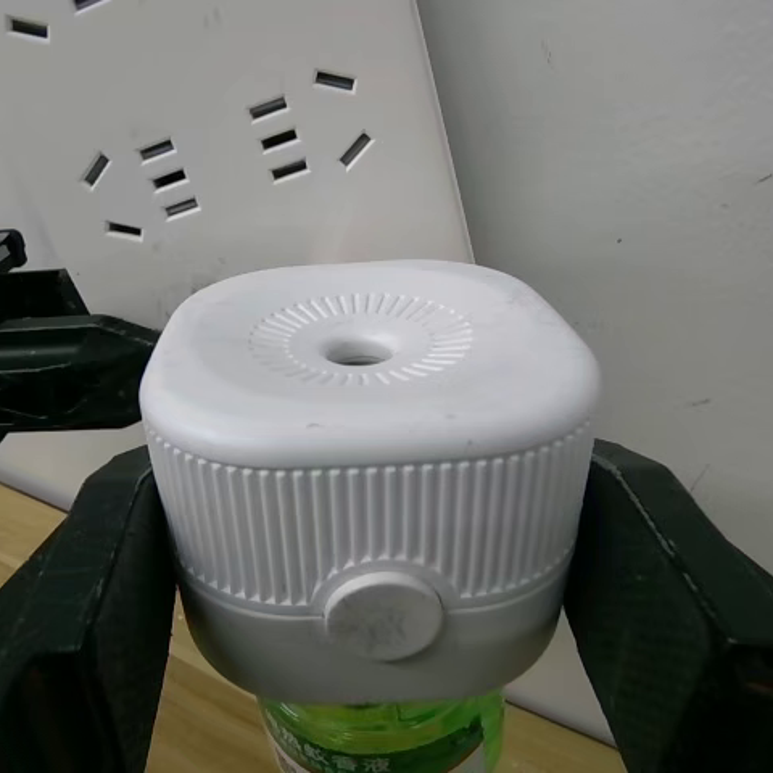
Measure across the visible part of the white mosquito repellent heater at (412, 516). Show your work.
Physical size ~ 4.9 cm
Opposite edges: (166, 516), (580, 516)
Apparent size = 580 - 166 = 414 px
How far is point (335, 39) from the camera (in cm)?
11.2
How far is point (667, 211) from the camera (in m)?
0.142
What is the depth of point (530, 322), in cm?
8.4
